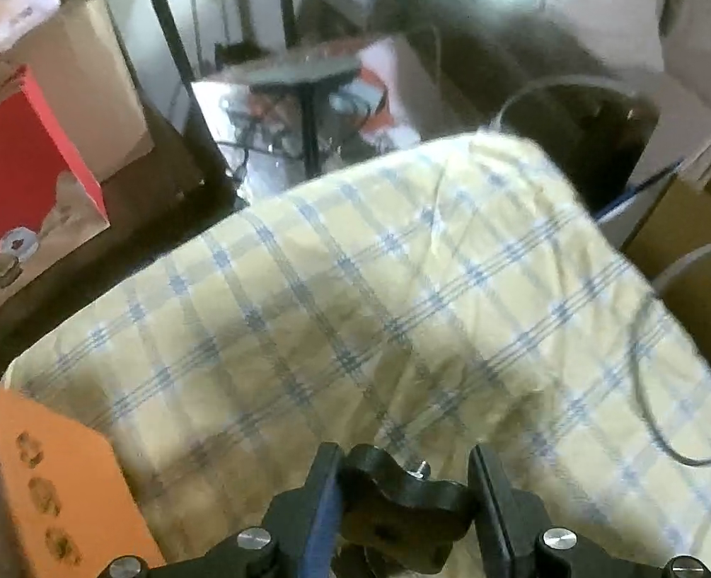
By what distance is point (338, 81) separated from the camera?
529 millimetres

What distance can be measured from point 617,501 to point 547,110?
40.4cm

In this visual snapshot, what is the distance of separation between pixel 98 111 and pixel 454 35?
0.503m

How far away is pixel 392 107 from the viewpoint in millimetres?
599

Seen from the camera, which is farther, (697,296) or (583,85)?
(583,85)

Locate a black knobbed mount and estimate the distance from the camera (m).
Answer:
[402, 506], 0.098 m

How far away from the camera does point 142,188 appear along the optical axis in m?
0.540

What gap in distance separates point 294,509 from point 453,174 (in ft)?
0.795

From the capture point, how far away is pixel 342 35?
2.556ft

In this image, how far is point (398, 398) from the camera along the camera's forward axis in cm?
20.5

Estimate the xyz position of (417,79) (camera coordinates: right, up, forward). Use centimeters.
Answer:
(8.8, 33.0, 62.3)

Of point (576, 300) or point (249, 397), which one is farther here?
point (576, 300)

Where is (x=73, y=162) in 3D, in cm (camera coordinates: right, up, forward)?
(-34.5, 16.4, 43.7)

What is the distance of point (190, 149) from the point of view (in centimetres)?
57.5

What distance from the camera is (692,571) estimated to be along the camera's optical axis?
0.048 m

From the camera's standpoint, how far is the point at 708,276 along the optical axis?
0.216 metres

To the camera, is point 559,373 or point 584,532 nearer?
point 584,532

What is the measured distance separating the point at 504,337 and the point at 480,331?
1.3 centimetres

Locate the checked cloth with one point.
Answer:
(409, 287)
